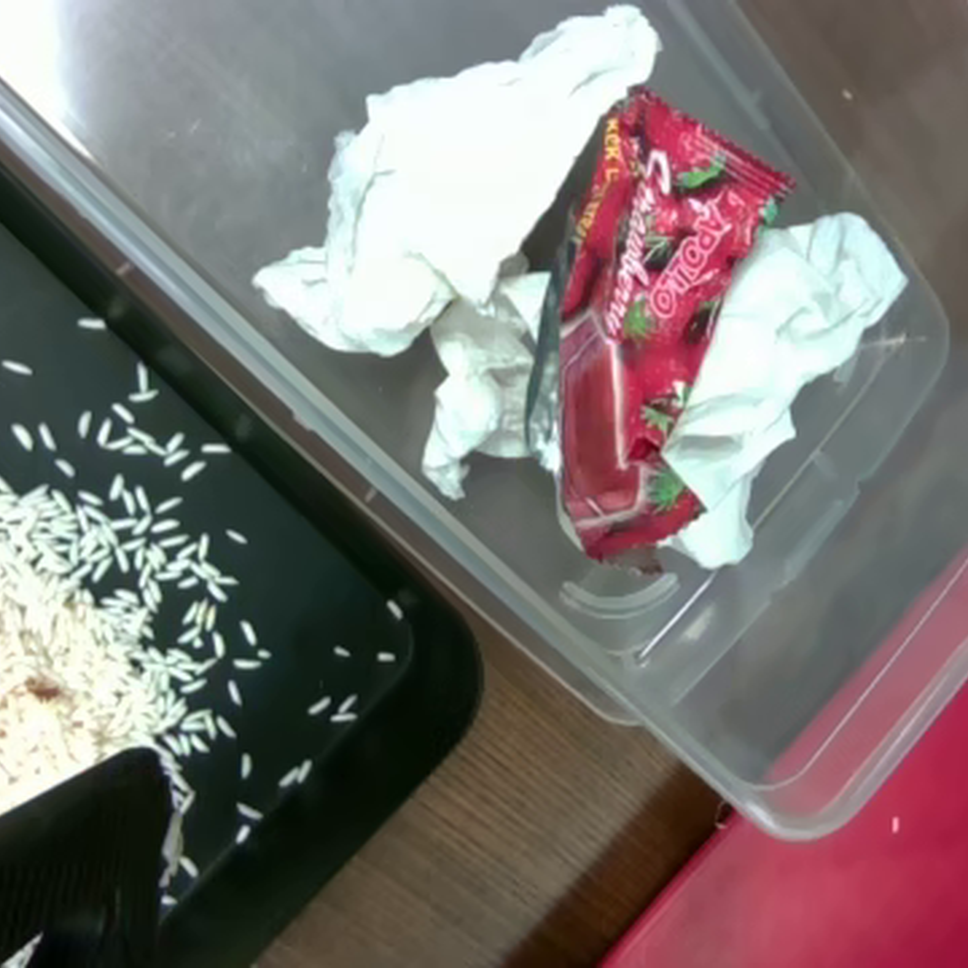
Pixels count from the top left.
If the end effector should aim straight at the red wrapper near 684,197, what in-plane move is needed? Report lengths in meters.

Right: 0.023 m; up: 0.038 m.

How much farther forward along the gripper's axis is the red wrapper near 684,197 than the fingertips? Report lengths in meters.

0.181 m.

